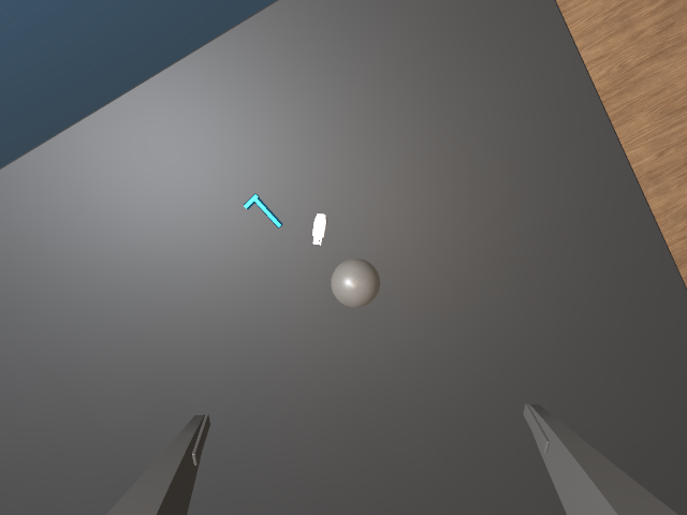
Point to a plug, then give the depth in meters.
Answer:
[319,229], 0.367 meters

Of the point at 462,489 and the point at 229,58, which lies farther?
the point at 462,489

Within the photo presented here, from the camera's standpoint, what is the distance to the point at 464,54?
34.7 centimetres

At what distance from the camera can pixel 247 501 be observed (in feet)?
1.354

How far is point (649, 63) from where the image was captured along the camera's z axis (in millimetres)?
1082

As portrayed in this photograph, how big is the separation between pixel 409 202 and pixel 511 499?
27.9 cm

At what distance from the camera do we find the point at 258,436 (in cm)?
40.3

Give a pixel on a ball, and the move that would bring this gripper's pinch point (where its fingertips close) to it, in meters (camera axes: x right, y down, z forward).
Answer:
[355,282], offset (0.002, -0.028, 0.203)

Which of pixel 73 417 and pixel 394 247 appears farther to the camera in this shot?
pixel 73 417

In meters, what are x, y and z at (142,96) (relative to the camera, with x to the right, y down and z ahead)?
(-0.169, -0.135, 0.370)

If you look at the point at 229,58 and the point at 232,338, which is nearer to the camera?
the point at 229,58

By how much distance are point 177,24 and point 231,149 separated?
2.345 feet

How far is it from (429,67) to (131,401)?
393 mm

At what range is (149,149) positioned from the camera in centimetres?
37.6

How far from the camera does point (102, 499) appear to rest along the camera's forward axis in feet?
1.391

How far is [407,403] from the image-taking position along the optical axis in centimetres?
38.8

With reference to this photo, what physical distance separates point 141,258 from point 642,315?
0.428m

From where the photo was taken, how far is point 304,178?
36.9 cm

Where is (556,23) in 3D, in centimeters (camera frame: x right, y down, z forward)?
(16.4, -18.0, 33.9)

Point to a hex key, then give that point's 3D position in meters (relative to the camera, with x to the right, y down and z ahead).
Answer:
(263, 208), at (-0.067, -0.041, 0.370)
